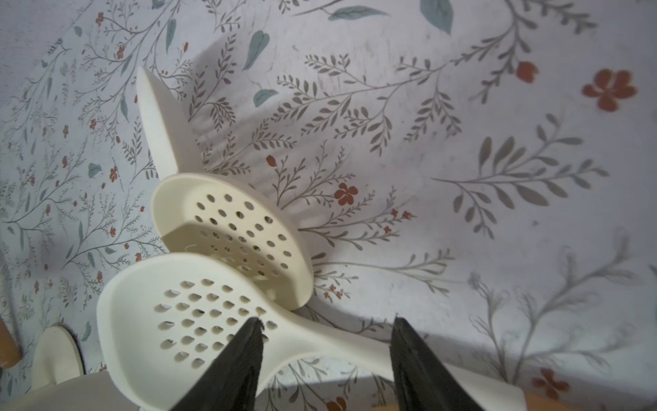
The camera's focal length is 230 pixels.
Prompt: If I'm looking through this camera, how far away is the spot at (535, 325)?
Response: About 4.3 inches.

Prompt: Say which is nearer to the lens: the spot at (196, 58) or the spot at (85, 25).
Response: The spot at (196, 58).

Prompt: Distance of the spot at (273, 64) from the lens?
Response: About 7.0 inches from the camera.

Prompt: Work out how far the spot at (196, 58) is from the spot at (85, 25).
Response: Best guess: 9.8 inches.

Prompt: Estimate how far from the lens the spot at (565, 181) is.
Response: It's roughly 4.2 inches from the lens.

